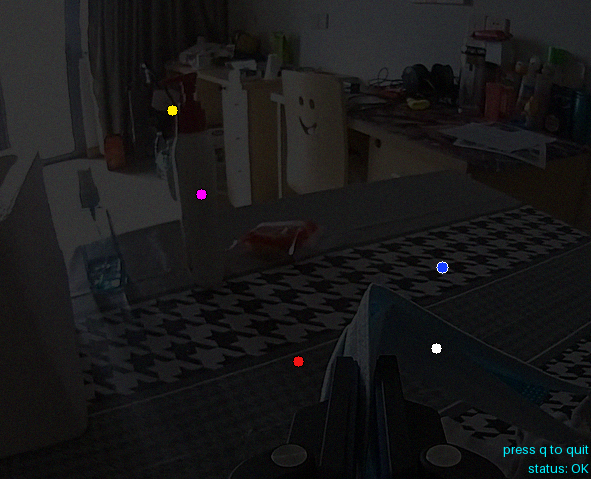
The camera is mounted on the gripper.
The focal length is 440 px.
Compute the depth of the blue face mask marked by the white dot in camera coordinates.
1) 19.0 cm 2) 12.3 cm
2
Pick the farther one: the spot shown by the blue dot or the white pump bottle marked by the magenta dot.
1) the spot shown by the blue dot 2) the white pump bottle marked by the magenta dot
1
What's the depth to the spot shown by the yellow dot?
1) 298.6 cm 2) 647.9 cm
1
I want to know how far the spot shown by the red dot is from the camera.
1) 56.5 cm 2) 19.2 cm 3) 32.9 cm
3
